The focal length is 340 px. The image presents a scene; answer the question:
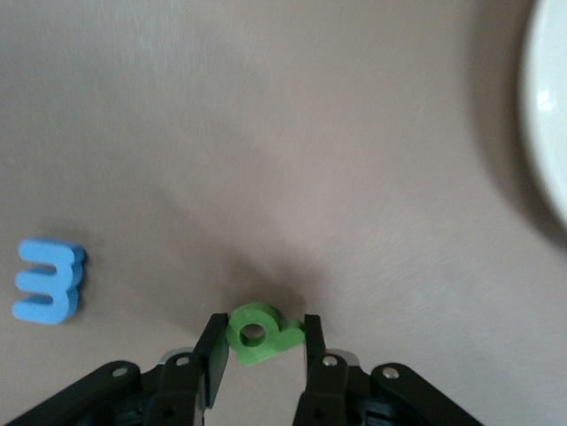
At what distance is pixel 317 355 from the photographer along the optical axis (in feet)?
0.41

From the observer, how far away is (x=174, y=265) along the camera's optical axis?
0.15m

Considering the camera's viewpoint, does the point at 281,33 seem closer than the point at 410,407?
No

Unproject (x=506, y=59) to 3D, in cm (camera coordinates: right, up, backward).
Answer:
(9.6, 6.9, -14.9)

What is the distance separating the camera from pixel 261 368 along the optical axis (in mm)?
162

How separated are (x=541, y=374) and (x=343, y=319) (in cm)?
10.5

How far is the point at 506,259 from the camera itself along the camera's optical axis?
0.16 metres

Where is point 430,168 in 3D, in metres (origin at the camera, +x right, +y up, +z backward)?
(0.065, 0.022, -0.154)

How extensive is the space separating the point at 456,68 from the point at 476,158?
0.132 feet

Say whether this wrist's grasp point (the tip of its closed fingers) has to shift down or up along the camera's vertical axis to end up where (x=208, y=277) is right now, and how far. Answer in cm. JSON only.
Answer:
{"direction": "up", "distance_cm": 3.5}

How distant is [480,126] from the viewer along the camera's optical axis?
0.499 ft

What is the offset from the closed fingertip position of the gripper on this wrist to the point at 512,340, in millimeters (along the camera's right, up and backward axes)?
(121, 2, -1)

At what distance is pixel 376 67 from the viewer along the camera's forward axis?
0.15m

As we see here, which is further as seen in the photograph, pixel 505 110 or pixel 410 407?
pixel 505 110

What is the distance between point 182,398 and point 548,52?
18.1 cm

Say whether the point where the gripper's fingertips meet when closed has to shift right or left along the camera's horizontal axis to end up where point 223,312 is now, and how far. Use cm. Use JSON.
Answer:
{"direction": "left", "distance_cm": 1.8}

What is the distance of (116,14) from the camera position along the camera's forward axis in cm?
14.1

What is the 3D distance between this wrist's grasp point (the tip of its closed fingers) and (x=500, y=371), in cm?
11.6

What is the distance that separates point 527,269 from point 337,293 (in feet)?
0.30

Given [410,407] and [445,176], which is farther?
[445,176]

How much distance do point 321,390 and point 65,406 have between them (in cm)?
7.0

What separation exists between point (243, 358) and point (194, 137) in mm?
97

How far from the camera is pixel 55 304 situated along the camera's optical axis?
5.88 inches

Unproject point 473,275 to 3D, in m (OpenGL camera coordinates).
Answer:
(0.088, -0.028, -0.161)

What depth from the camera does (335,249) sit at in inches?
6.15
